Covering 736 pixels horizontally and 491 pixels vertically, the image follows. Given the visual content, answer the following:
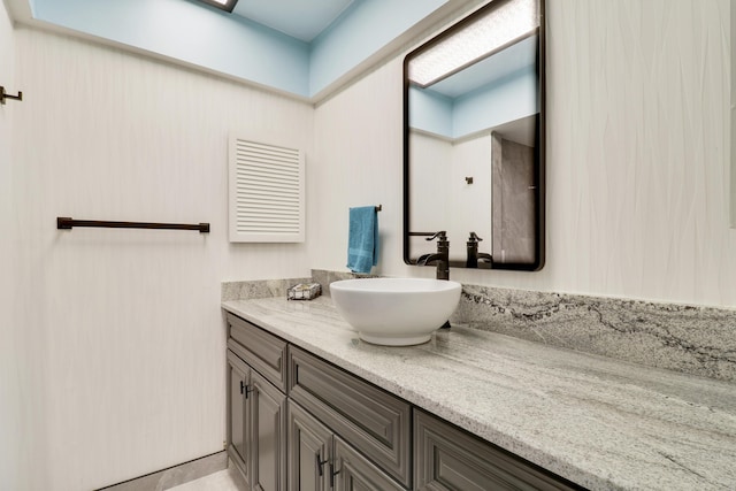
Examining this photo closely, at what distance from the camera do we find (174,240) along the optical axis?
172 cm

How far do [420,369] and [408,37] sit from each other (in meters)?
1.39

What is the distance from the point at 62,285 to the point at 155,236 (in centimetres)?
41

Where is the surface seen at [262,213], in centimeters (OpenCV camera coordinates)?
(-60, -18, 196)

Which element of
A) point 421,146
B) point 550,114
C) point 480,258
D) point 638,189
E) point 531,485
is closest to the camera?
point 531,485

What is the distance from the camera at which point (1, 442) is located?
114cm

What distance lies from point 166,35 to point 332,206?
1165 mm

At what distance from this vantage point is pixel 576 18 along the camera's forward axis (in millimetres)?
971

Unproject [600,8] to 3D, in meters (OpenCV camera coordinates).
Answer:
(0.63, -0.64, 0.92)

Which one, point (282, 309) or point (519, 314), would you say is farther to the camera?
point (282, 309)

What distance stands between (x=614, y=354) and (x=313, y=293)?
139cm

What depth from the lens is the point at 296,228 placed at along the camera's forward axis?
209cm

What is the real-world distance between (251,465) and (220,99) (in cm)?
181

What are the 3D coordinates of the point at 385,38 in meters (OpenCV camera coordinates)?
(0.08, -0.94, 1.55)

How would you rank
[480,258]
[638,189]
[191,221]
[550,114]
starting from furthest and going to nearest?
1. [191,221]
2. [480,258]
3. [550,114]
4. [638,189]

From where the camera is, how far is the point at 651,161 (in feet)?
2.73

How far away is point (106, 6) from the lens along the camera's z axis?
4.98 feet

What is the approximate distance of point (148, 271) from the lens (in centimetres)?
166

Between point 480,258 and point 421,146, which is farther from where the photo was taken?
point 421,146

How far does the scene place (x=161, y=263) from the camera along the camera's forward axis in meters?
1.69

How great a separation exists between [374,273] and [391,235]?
0.22 meters

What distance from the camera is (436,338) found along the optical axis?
107 cm

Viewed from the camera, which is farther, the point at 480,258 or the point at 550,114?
the point at 480,258
